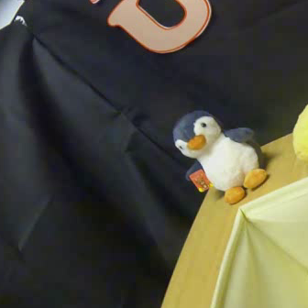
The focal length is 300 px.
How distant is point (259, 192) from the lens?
58.1 centimetres

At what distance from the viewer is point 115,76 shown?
3.321 ft

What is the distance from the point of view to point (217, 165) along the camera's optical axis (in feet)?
2.01

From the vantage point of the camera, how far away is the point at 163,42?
836mm

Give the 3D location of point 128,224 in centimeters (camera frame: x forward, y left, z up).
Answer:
(105.2, 9.7, -27.0)

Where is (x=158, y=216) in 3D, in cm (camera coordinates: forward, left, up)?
(106.6, -1.3, -24.9)

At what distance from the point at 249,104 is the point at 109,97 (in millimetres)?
521

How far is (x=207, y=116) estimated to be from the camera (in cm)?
60.4

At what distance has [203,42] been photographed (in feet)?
2.54

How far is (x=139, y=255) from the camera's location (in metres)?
1.00

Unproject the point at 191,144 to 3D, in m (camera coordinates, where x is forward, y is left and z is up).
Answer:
(0.613, -0.075, 0.020)

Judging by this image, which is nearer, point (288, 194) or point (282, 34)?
point (288, 194)

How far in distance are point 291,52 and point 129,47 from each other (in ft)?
1.62

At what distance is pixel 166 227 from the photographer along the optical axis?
1065mm

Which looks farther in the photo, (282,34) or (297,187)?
(282,34)

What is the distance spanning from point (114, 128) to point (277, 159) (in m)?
0.61

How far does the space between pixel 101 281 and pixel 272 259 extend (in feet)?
2.55

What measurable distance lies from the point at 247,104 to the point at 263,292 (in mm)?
686

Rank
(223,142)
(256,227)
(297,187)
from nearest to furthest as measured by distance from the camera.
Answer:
(297,187) < (256,227) < (223,142)

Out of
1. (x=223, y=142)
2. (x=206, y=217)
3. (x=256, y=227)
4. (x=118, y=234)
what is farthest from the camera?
(x=118, y=234)

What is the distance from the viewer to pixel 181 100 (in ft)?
3.08

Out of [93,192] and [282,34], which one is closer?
[282,34]

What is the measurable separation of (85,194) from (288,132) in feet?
2.25
